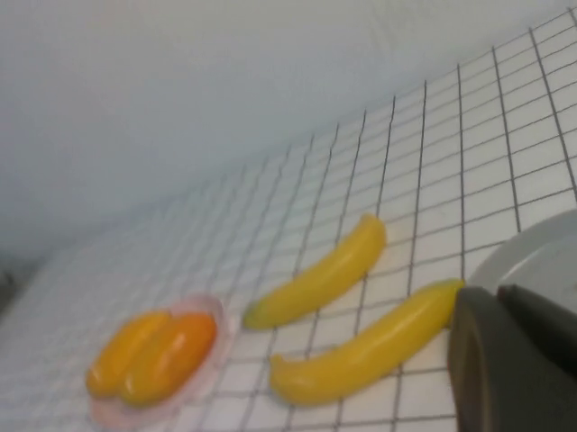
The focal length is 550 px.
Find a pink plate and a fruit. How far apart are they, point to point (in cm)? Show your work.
Pink plate: at (113, 414), depth ≈ 58.8 cm
Fruit: at (335, 274), depth ≈ 51.5 cm
Gap across the image ≈ 27.9 cm
Depth gap = 58.8 - 51.5 = 7.3 cm
Distance = sqrt(gap across the image^2 + depth gap^2) = sqrt(27.9^2 + 7.3^2) = 28.8 cm
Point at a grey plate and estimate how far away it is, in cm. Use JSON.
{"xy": [537, 260], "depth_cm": 42.6}
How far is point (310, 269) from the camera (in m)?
0.532
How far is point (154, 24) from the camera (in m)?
0.775
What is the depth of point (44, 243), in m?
1.151
